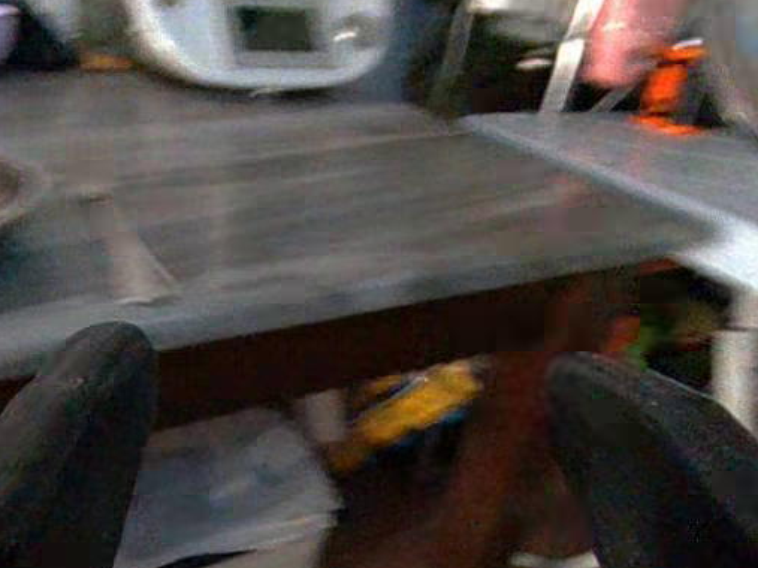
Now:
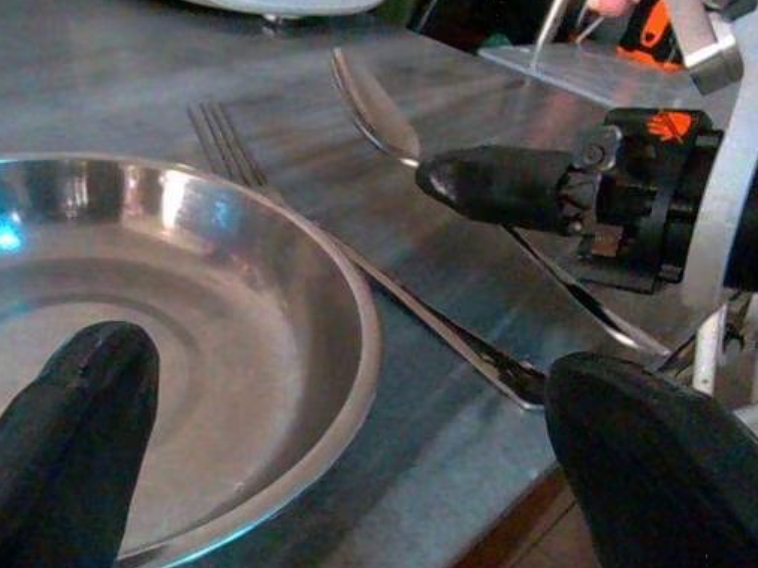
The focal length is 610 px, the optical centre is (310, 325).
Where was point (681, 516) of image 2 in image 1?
on the gripper
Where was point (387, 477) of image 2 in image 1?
out of view
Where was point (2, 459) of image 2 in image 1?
on the gripper
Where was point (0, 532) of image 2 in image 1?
on the gripper
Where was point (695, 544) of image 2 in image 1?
on the gripper
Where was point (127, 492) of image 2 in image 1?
on the gripper
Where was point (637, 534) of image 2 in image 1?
on the gripper
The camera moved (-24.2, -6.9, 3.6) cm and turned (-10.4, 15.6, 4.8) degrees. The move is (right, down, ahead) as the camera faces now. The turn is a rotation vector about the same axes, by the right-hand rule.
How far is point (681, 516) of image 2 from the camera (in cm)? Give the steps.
In image 1: it moves with the camera, so can't triangulate
Depth ≈ 6.7 cm
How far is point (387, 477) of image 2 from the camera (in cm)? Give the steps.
In image 1: out of view, so can't triangulate
Depth ≈ 16.9 cm
